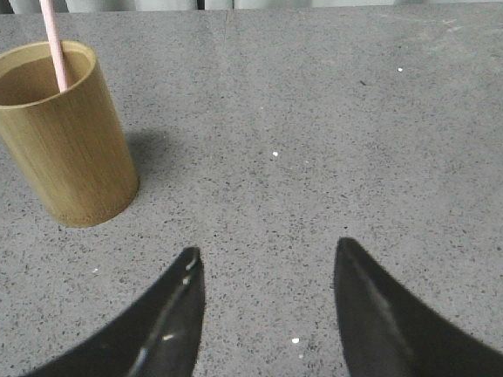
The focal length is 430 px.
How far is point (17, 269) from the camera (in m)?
0.331
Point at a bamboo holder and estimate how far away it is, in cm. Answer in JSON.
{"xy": [64, 139], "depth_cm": 29.0}
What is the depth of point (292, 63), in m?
0.525
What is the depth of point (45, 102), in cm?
26.9
